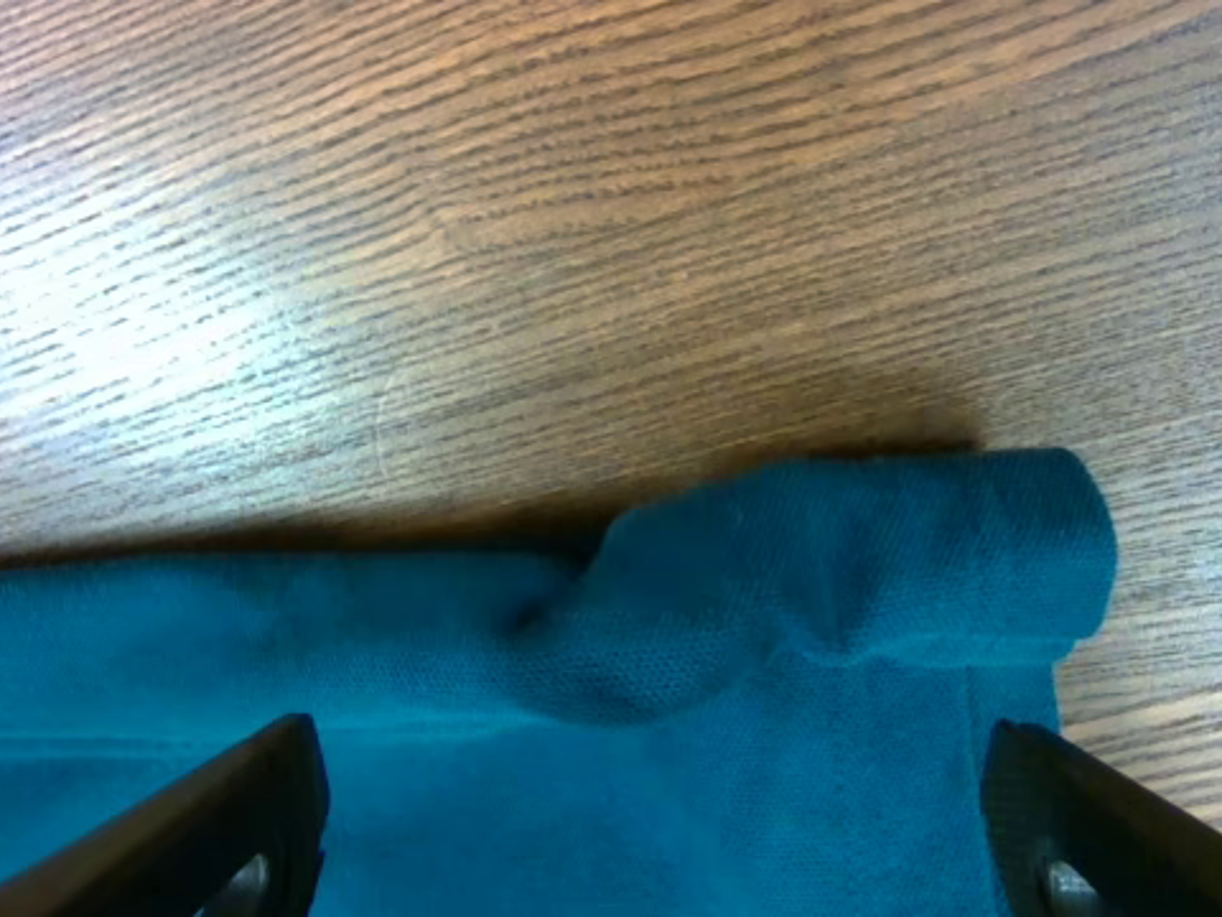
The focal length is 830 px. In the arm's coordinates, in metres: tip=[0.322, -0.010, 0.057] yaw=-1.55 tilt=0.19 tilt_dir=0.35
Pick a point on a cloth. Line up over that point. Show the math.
Cloth: at (739, 635)
Spot straight below the gripper: (686, 621)
Gap right in the picture ≈ 0.009 m
Gap up in the picture ≈ -0.002 m
Picture right, in the arm's axes = (cos(yaw), sin(yaw)) = (cos(-1.55), sin(-1.55)) = (0.021, -1.000)
Picture up, in the arm's axes = (-sin(yaw), cos(yaw)) = (1.000, 0.021)
Move = gap right · picture right + gap up · picture up = 0.009 · (0.021, -1.000) + (-0.002) · (1.000, 0.021) = (-0.002, -0.009) m
Goal = tip + move = (0.322, -0.010) + (-0.002, -0.009) = (0.320, -0.019) m
Distance to move = √((-0.002)² + (-0.009)²) = 0.009 m
Lined up before the move (within 0.02 m)? 0.009 < 0.02, so yes
